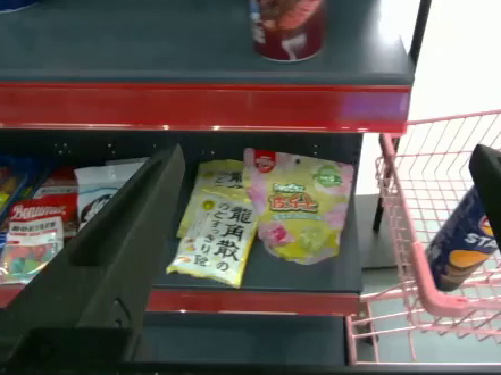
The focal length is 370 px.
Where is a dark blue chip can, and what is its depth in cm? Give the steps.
Location: (459, 248)
Endpoints: (443, 224), (482, 263)
Span in pixels = √((482 − 443)² + (263 − 224)²) = 55 px
Physical span ≈ 6.6 cm
Depth = focal length × physical span ÷ span in pixels = 370 × 6.6 ÷ 55 = 44.4 cm
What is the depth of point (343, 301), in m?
0.629
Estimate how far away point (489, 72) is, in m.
1.924
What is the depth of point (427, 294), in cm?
40.3
